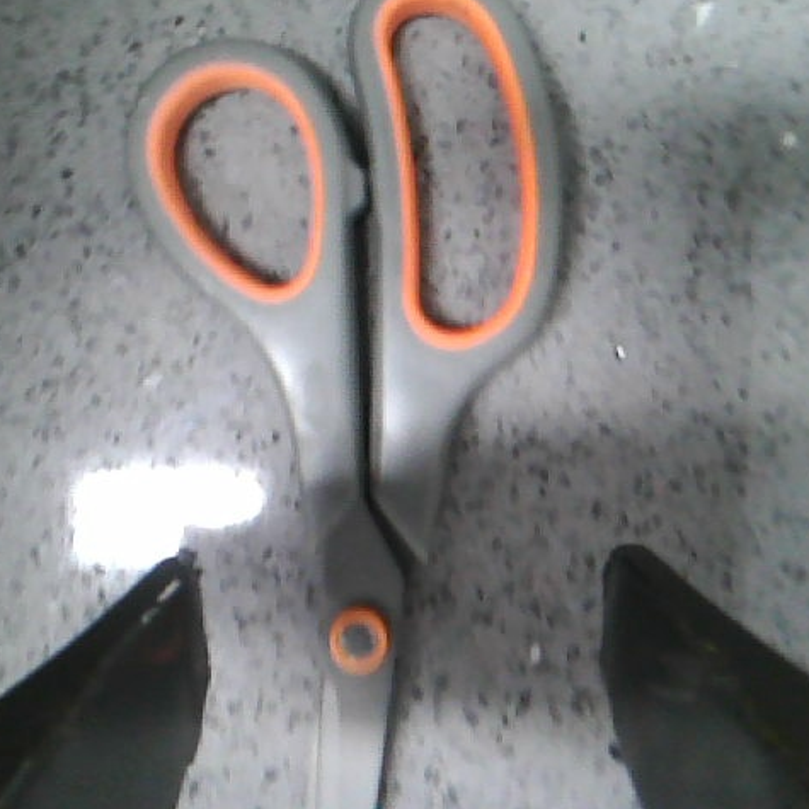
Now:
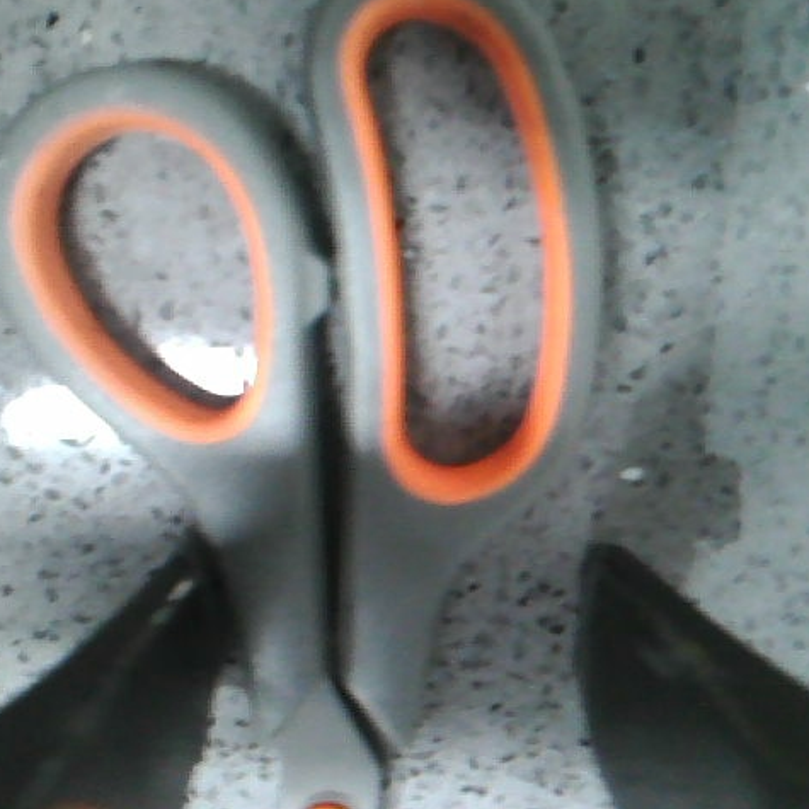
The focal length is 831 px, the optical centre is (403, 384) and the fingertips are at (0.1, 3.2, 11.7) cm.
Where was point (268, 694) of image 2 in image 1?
[315, 508]
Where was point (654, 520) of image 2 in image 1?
[616, 385]
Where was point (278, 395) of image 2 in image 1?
[325, 266]
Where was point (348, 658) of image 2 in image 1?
[377, 479]
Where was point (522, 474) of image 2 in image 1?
[507, 327]
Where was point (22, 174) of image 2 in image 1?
[157, 107]
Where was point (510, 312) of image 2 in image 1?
[497, 220]
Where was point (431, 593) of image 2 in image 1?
[440, 423]
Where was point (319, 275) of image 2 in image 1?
[358, 179]
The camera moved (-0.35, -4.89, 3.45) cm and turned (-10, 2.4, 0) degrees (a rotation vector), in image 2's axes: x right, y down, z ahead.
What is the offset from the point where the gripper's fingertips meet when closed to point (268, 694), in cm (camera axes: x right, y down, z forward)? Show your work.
In image 1: (315, 508)
Lens distortion: small
Without the rotation = (315, 508) rotated by (10, -2.4, 0) degrees = (281, 362)
Parallax in y = 362 - 694 = -332 px
Pixels from centre = 362 - 384 = -22 px
Depth = (focal length * move down - pixels from centre * move ahead) / parallax = (831 * (-4.89) - (-22) * 3.45) / (-332) = (-4063.59 - (-75.9)) / (-332) = -3987.69 / (-332) = 12.0 cm
Right of the camera = (x - centre x) * depth / focal length = (268 - 403) * 12.0 / 831 = -1.9 cm
Down from the camera = (y - centre y) * depth / focal length = (694 - 384) * 12.0 / 831 = 4.5 cm
Offset = (right, down, depth) - fingertips = (-1.9, 4.5, 12.0) - (0.1, 3.2, 11.7) = (-2.0, 1.3, 0.3) cm
Between the fingers? maybe
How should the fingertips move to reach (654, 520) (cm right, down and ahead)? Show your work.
In image 1: (616, 385)
Lens distortion: small
Without the rotation = (616, 385) rotated by (10, -2.4, 0) degrees = (582, 239)
Parallax in y = 239 - 520 = -281 px
Pixels from centre = 239 - 384 = -145 px
Depth = (focal length * move down - pixels from centre * move ahead) / parallax = (831 * (-4.89) - (-145) * 3.45) / (-281) = (-4063.59 - (-500.25)) / (-281) = -3563.34 / (-281) = 12.7 cm
Right of the camera = (x - centre x) * depth / focal length = (654 - 403) * 12.7 / 831 = 3.8 cm
Down from the camera = (y - centre y) * depth / focal length = (520 - 384) * 12.7 / 831 = 2.1 cm
Offset = (right, down, depth) - fingertips = (3.8, 2.1, 12.7) - (0.1, 3.2, 11.7) = (3.7, -1.1, 1.0) cm
Between the fingers? maybe
